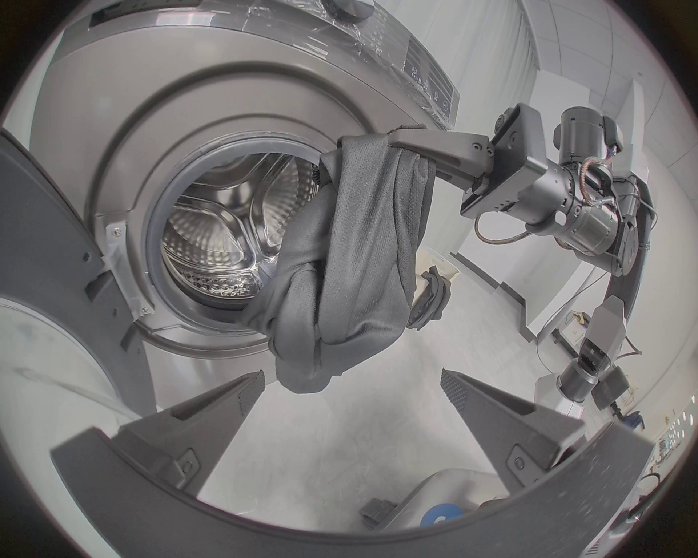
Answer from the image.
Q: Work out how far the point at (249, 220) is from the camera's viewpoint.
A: 473 mm from the camera.
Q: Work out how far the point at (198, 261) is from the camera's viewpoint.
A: 430 mm from the camera.
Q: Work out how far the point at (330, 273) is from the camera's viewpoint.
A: 128 mm from the camera.
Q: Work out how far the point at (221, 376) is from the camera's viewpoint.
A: 339 mm from the camera.
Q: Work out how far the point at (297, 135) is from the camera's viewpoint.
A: 177 mm from the camera.
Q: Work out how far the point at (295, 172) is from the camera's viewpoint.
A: 486 mm from the camera.
